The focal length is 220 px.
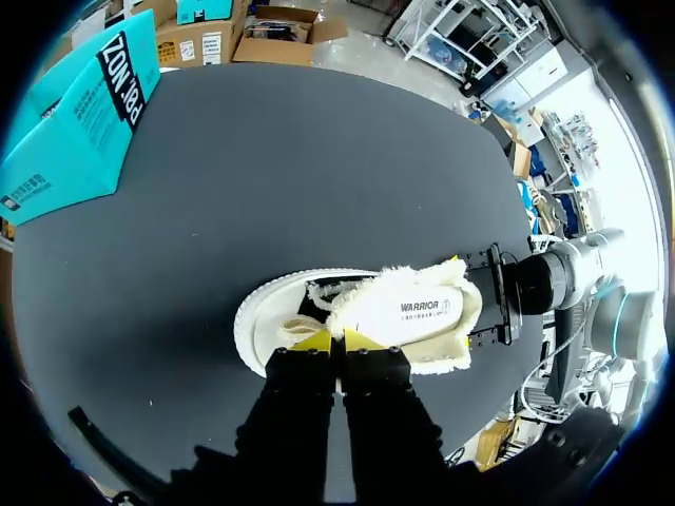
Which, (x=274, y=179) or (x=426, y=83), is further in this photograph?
(x=426, y=83)

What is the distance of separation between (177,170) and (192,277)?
4.70 inches

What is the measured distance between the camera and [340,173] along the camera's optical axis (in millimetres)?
251

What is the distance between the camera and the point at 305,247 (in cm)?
21.6

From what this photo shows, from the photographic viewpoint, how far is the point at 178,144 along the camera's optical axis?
0.618 ft

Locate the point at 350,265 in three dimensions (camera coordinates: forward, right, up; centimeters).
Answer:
(22.9, 1.1, -1.8)

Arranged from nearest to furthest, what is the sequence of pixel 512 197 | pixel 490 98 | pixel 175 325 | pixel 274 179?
pixel 175 325 → pixel 274 179 → pixel 512 197 → pixel 490 98

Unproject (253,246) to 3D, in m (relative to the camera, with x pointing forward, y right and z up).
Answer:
(0.199, -0.081, 0.002)

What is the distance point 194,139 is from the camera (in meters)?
0.197

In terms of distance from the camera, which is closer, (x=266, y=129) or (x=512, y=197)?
(x=266, y=129)

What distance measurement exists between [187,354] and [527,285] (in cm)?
36.5

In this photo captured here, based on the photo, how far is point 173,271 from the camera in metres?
0.164

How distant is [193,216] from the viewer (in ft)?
0.599

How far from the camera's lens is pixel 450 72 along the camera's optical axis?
213.9 cm

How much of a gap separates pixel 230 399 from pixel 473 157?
562 mm

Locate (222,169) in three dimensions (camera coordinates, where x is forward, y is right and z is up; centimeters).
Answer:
(20.3, -12.5, 8.4)

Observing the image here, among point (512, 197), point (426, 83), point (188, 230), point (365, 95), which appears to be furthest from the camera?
point (426, 83)

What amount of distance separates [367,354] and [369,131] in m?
0.296

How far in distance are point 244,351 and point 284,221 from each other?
0.417ft

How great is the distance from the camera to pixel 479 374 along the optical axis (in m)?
0.265

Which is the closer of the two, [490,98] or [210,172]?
[210,172]

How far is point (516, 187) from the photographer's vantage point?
46.0cm

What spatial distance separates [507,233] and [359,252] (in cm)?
36.4
